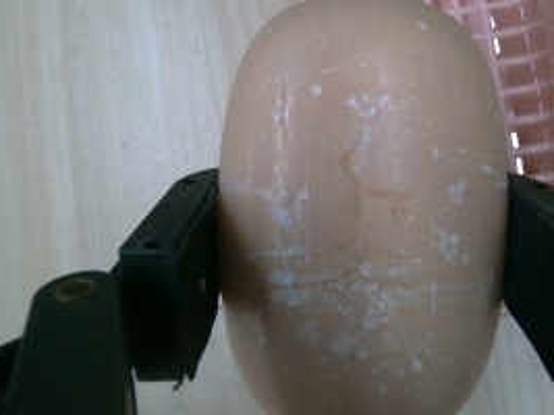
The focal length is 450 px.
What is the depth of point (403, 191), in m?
0.072
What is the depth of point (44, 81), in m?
0.179
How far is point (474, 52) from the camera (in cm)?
8.3
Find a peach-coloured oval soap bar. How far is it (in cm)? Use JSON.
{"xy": [364, 173], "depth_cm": 7.2}
